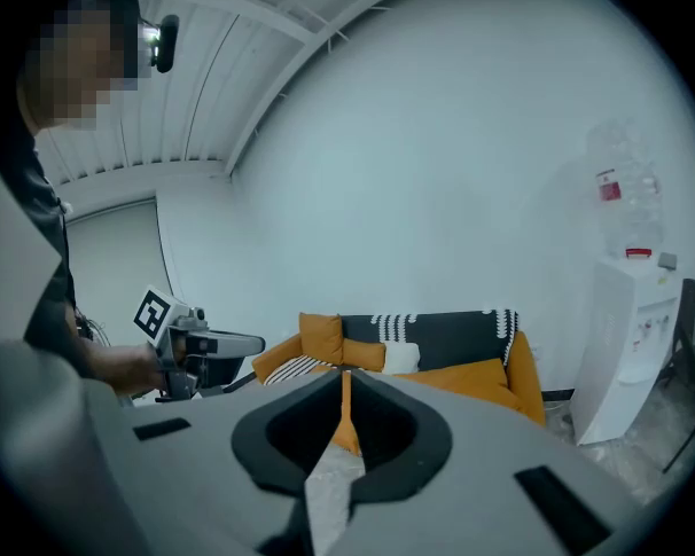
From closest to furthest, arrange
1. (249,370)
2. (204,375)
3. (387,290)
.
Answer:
(204,375), (387,290), (249,370)

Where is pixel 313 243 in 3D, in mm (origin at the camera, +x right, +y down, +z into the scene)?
(-270, -276, 1356)

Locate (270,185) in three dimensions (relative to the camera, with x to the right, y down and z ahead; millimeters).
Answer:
(-784, -953, 1564)

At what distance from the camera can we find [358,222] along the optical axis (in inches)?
42.08

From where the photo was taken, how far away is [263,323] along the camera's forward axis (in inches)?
79.82

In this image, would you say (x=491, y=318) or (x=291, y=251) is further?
(x=291, y=251)

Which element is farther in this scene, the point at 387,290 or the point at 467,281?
the point at 387,290

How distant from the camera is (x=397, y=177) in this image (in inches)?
33.50

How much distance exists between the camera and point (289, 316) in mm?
1880

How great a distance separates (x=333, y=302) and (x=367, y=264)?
463 millimetres

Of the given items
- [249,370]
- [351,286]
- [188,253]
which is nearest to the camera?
[351,286]

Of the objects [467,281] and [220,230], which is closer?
[467,281]

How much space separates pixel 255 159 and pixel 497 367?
2662 mm

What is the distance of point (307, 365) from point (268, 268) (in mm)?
1203

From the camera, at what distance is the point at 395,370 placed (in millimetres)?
889

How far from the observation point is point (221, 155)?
175.4cm

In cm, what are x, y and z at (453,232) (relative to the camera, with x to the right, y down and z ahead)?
(51.2, -22.4, 75.2)

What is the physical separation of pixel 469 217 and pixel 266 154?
1.930 m

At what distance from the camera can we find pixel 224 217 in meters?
1.869

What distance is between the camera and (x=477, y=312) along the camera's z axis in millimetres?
735

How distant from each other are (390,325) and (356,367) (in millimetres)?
370

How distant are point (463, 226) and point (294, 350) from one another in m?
1.532

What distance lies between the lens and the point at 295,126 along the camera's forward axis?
47.11 inches
